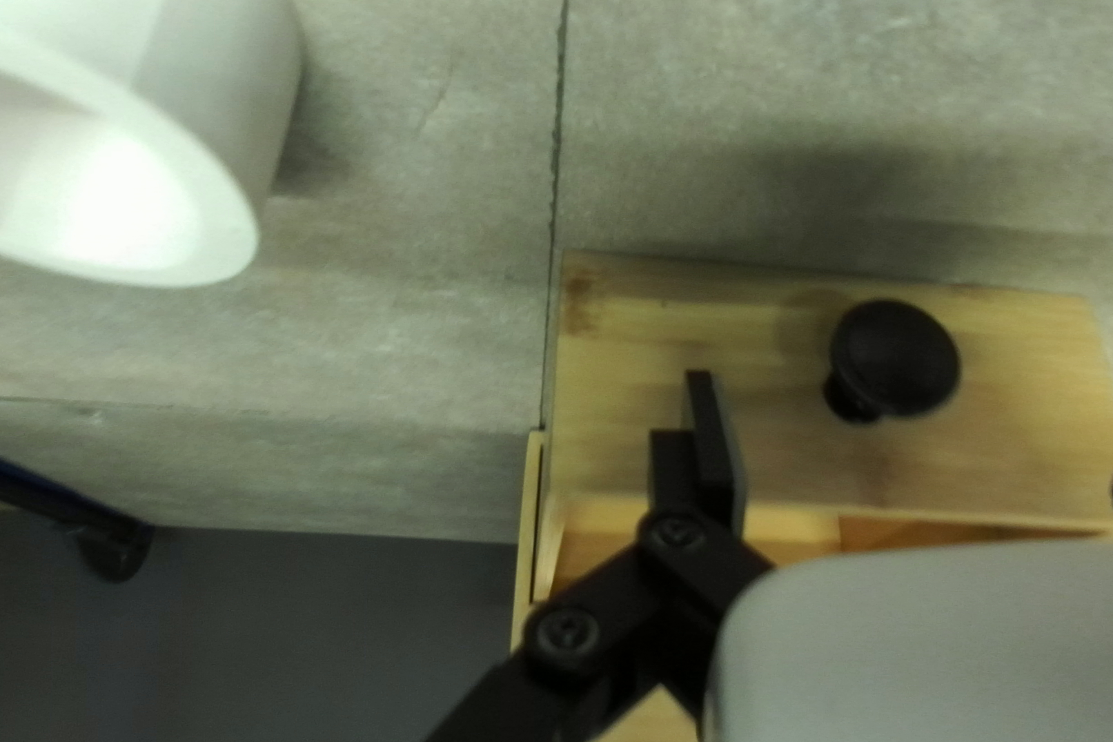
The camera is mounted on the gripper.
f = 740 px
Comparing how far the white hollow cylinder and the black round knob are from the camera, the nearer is the white hollow cylinder.
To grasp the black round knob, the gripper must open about 1.1 inches.
